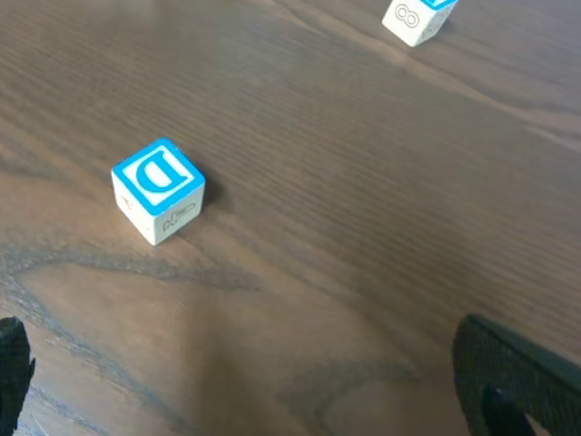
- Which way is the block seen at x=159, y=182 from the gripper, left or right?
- left
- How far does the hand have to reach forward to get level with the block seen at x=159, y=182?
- around 9.5 cm
